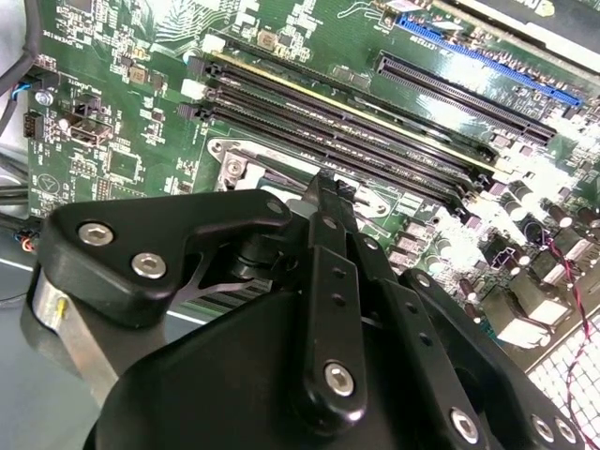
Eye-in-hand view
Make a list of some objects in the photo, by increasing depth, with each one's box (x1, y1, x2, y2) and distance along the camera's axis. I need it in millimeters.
- black cable: [0, 0, 42, 95]; 158 mm
- green motherboard: [25, 0, 600, 301]; 178 mm

